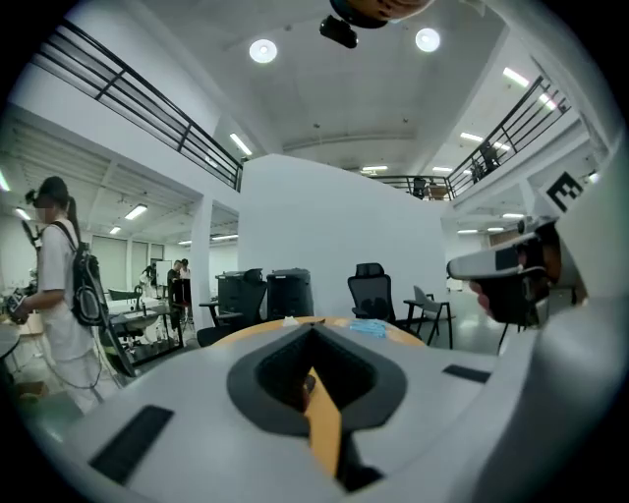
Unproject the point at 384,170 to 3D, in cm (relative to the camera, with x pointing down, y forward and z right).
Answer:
(-430.4, 678.9, 368.3)

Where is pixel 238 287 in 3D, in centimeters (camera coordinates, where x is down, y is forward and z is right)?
(47.3, 183.5, -102.2)

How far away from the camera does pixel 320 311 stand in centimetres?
239.1

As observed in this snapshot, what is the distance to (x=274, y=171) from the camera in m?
2.808

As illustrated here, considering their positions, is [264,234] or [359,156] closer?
[264,234]

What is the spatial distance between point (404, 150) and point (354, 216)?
19.811 feet

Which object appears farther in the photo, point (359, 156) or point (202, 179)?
point (359, 156)

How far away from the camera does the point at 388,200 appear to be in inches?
95.31

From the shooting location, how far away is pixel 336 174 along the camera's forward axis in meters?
2.606

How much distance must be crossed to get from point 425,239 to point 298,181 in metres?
2.585

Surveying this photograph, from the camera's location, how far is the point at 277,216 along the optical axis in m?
2.685

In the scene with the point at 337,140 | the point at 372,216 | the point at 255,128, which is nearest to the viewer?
the point at 372,216

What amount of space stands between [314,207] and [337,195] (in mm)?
488

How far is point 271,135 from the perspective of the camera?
4.418 m

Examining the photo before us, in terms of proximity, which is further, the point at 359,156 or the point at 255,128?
the point at 359,156

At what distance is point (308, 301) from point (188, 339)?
2606mm

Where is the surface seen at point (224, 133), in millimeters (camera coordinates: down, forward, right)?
(-3737, 3468, -2815)

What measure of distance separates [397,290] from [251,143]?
5985mm

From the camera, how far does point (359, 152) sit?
18.987 feet

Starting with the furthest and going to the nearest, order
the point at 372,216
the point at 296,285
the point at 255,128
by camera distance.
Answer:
the point at 255,128 → the point at 372,216 → the point at 296,285

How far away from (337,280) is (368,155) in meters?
6.417

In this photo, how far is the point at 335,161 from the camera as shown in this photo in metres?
6.368

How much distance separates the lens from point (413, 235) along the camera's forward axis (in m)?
2.313
